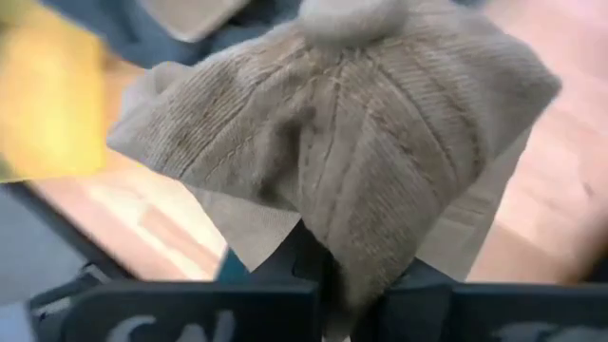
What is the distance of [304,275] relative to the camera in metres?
0.061

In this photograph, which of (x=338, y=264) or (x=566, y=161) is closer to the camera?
(x=338, y=264)

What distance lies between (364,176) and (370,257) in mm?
18

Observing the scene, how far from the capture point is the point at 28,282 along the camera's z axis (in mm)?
460

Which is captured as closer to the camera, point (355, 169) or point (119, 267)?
point (355, 169)

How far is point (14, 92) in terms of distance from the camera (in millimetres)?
466

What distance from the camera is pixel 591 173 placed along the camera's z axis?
0.329 meters

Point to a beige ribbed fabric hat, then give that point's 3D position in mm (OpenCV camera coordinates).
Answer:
(351, 142), at (11, -6, 72)

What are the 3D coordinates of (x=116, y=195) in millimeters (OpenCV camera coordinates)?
(-265, 35, 435)

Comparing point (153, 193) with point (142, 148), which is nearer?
point (142, 148)

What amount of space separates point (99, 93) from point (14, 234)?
0.836 ft

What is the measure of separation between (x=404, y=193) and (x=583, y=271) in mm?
393

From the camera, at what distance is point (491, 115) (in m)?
0.072

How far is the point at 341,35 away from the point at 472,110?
0.035m

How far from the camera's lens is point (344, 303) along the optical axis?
0.240 ft

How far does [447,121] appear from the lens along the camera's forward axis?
69 mm

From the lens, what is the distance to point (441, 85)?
6.9cm

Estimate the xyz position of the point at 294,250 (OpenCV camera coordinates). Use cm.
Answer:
(-0.2, 1.8, 7.0)
